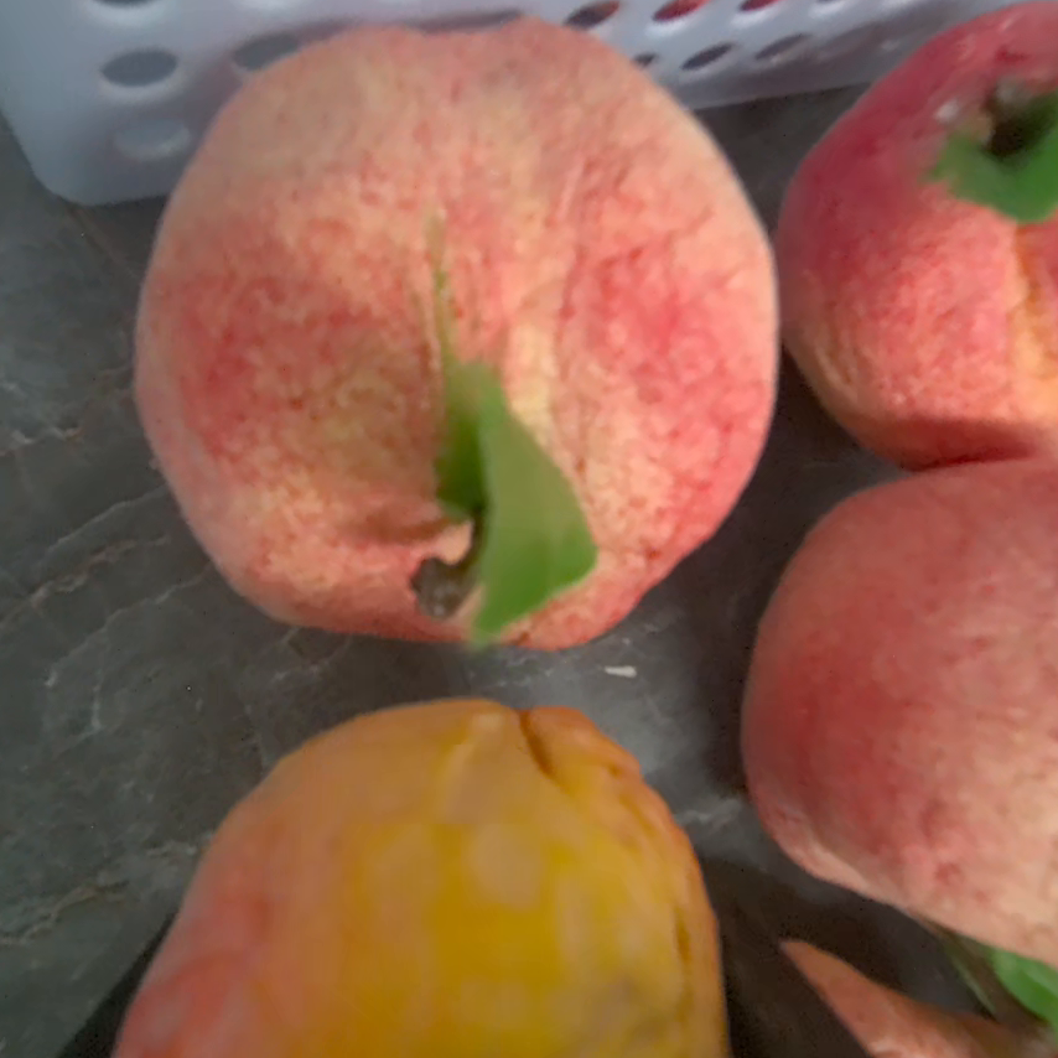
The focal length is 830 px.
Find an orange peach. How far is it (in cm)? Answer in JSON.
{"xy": [430, 964], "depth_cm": 6.2}
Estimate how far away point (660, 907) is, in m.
0.07
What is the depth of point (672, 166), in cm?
8.0
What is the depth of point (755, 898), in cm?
14.4
